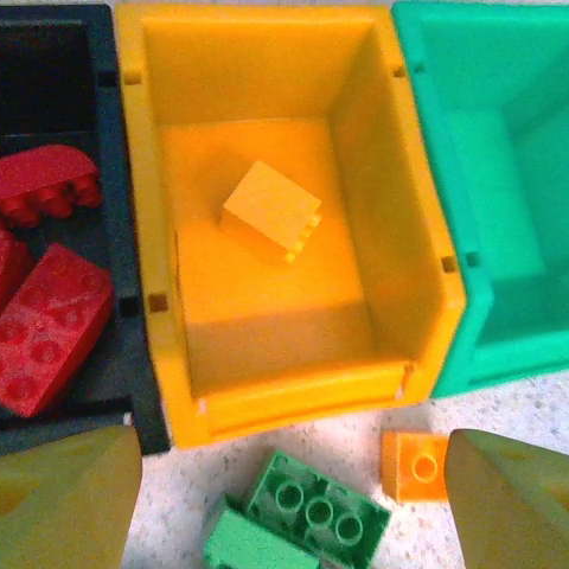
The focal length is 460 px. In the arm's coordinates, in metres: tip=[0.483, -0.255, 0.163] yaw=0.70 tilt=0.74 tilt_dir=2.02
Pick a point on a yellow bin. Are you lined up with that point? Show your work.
Yellow bin: at (286, 391)
Where the gripper would land if lowered straight down: (237, 423)
Error right in the image ≈ 0.020 m
Error up in the image ≈ 0.013 m
Image right, in the arm's axes = (cos(yaw), sin(yaw)) = (cos(0.70), sin(0.70)) = (0.765, 0.644)
Image up, in the arm's axes = (-sin(yaw), cos(yaw)) = (-0.644, 0.765)
Move = error right × image right + error up × image up = 0.020 × (0.765, 0.644) + 0.013 × (-0.644, 0.765) = (0.007, 0.023) m
Goal = tip + move = (0.483, -0.255) + (0.007, 0.023) = (0.490, -0.232) m
Length of the move = √(0.007² + 0.023²) = 0.024 m
Lined up (within 0.02 m)? 0.024 ≥ 0.02, so no
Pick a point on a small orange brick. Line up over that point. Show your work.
Small orange brick: at (416, 462)
Where the gripper would land if lowered straight down: (237, 423)
Error right in the image ≈ 0.091 m
Error up in the image ≈ -0.021 m
Image right, in the arm's axes = (cos(yaw), sin(yaw)) = (cos(0.70), sin(0.70)) = (0.765, 0.644)
Image up, in the arm's axes = (-sin(yaw), cos(yaw)) = (-0.644, 0.765)
Move = error right × image right + error up × image up = 0.091 × (0.765, 0.644) + (-0.021) × (-0.644, 0.765) = (0.083, 0.043) m
Goal = tip + move = (0.483, -0.255) + (0.083, 0.043) = (0.566, -0.212) m
Length of the move = √(0.083² + 0.043²) = 0.093 m
Already lined up (within 0.02 m)? 0.093 ≥ 0.02, so no
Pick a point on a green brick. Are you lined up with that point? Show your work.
Green brick: at (309, 516)
Where the gripper would land if lowered straight down: (237, 423)
Error right in the image ≈ 0.037 m
Error up in the image ≈ -0.043 m
Image right, in the arm's axes = (cos(yaw), sin(yaw)) = (cos(0.70), sin(0.70)) = (0.765, 0.644)
Image up, in the arm's axes = (-sin(yaw), cos(yaw)) = (-0.644, 0.765)
Move = error right × image right + error up × image up = 0.037 × (0.765, 0.644) + (-0.043) × (-0.644, 0.765) = (0.056, -0.009) m
Goal = tip + move = (0.483, -0.255) + (0.056, -0.009) = (0.539, -0.264) m
Length of the move = √(0.056² + (-0.009)²) = 0.057 m
Lined up (within 0.02 m)? 0.057 ≥ 0.02, so no
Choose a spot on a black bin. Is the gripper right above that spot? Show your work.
Black bin: at (140, 357)
Where the gripper would land if lowered straight down: (237, 423)
Error right in the image ≈ -0.038 m
Error up in the image ≈ 0.024 m
Image right, in the arm's axes = (cos(yaw), sin(yaw)) = (cos(0.70), sin(0.70)) = (0.765, 0.644)
Image up, in the arm's axes = (-sin(yaw), cos(yaw)) = (-0.644, 0.765)
Move = error right × image right + error up × image up = -0.038 × (0.765, 0.644) + 0.024 × (-0.644, 0.765) = (-0.045, -0.006) m
Goal = tip + move = (0.483, -0.255) + (-0.045, -0.006) = (0.438, -0.261) m
Length of the move = √((-0.045)² + (-0.006)²) = 0.045 m
Lined up (within 0.02 m)? 0.045 ≥ 0.02, so no
